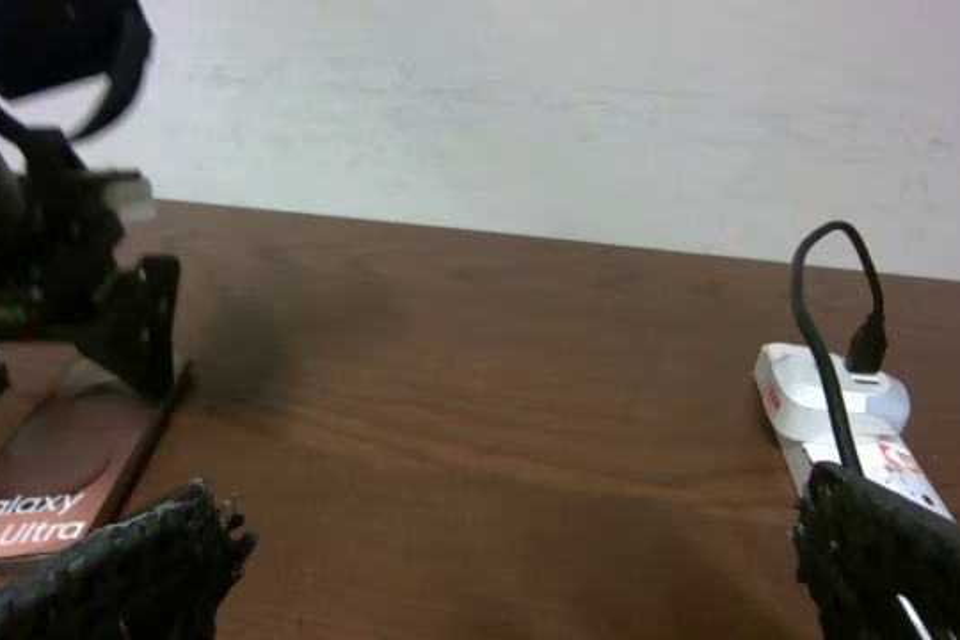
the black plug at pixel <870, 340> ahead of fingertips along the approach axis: 22.4 centimetres
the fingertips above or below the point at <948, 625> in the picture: Above
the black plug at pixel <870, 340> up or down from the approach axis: Down
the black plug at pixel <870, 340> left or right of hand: Right
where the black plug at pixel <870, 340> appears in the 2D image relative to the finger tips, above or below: Above
